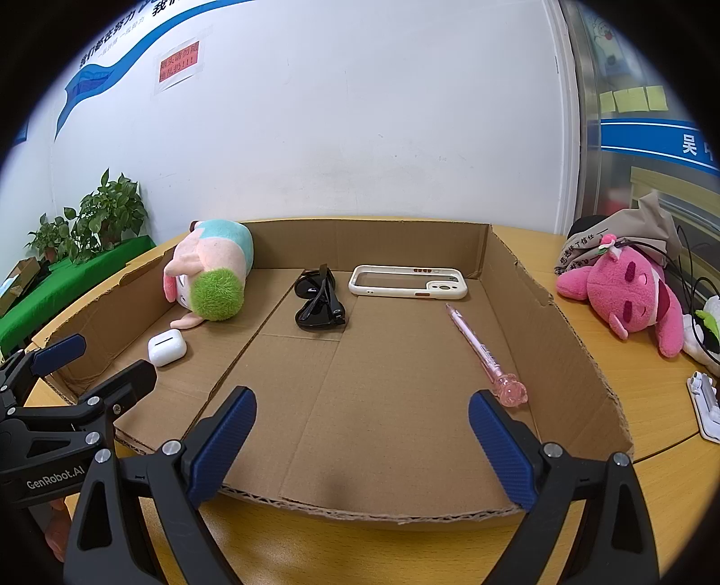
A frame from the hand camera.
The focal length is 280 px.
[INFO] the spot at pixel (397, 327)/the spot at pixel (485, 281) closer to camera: The spot at pixel (397, 327)
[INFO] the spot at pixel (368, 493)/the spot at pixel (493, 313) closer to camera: The spot at pixel (368, 493)
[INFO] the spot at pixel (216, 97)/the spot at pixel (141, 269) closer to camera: The spot at pixel (141, 269)
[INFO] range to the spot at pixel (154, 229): 96.5 cm
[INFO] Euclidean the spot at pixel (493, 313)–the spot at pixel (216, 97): 108.2 cm
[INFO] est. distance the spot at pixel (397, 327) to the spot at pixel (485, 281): 16.1 cm
